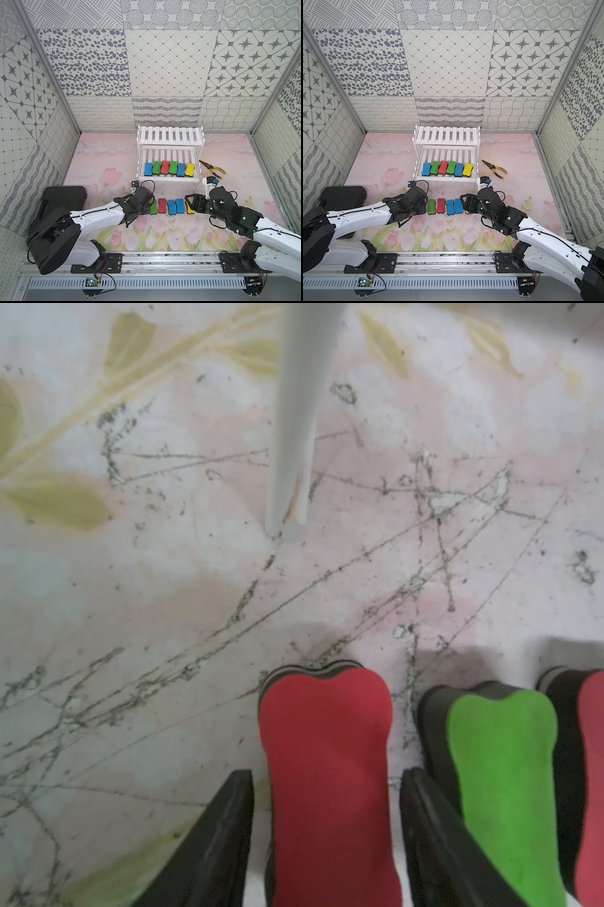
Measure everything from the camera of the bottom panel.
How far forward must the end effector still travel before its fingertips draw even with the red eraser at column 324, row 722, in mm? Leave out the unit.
5
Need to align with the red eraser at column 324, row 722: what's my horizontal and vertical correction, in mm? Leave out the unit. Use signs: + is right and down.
(-1, -18)
